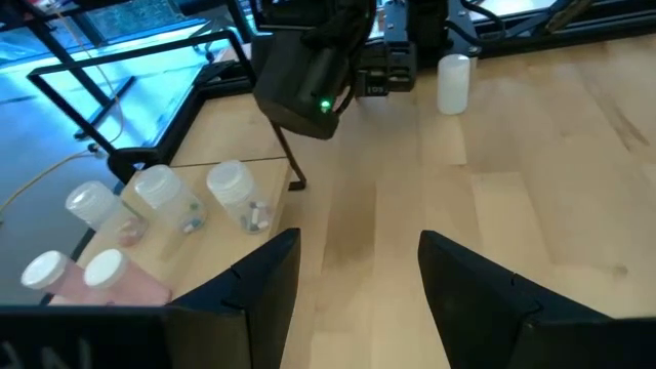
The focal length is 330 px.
<question>Which direction, left or right as seen by the camera, moves the pink bottle at (53, 275) horizontally farther from the white bottle at (454, 66)? Answer in JSON.</question>
<answer>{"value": "left"}</answer>
<question>Suppose you tipped the photo onto its side so its top edge faced right. Which of the pink bottle at (53, 275) or the white bottle at (454, 66) would sit nearer the right edge? Answer in JSON.</question>
<answer>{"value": "the white bottle"}</answer>
<question>If the robot visits the white bottle at (454, 66) first and then the pink bottle at (53, 275), which way does it travel between them, right or left? Answer in JSON.</question>
<answer>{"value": "left"}</answer>
<question>If a depth cutoff kept only the closer of the white bottle at (454, 66) and the pink bottle at (53, 275), would the white bottle at (454, 66) be kept? Answer in JSON.</question>
<answer>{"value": "no"}</answer>
